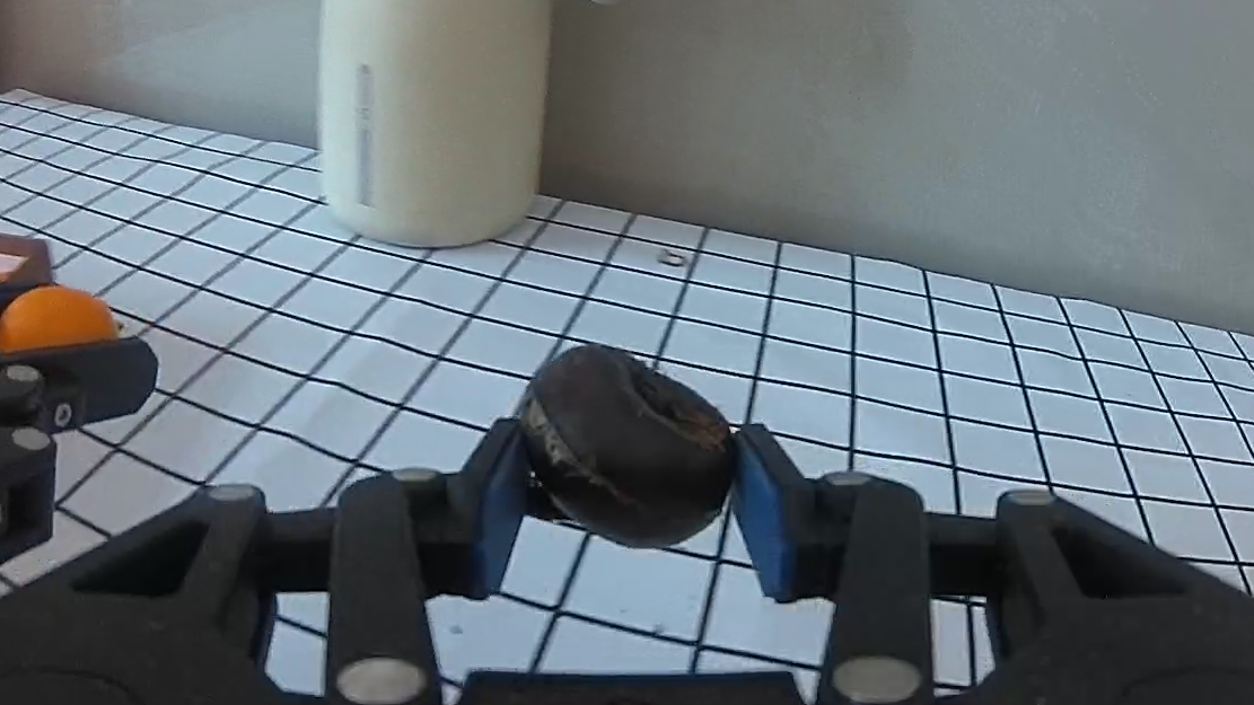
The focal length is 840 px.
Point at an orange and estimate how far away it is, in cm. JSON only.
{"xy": [46, 314], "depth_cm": 16.1}
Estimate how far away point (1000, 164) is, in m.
0.50
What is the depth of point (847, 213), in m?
0.54
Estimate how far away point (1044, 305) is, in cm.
49.0
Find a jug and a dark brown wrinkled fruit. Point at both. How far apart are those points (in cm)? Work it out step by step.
Jug: at (436, 18), depth ≈ 41.3 cm
Dark brown wrinkled fruit: at (630, 451), depth ≈ 12.6 cm
Gap across the image ≈ 17.8 cm
Depth gap = 41.3 - 12.6 = 28.7 cm
Total distance = sqrt(gap across the image^2 + depth gap^2) = sqrt(17.8^2 + 28.7^2) = 33.8 cm
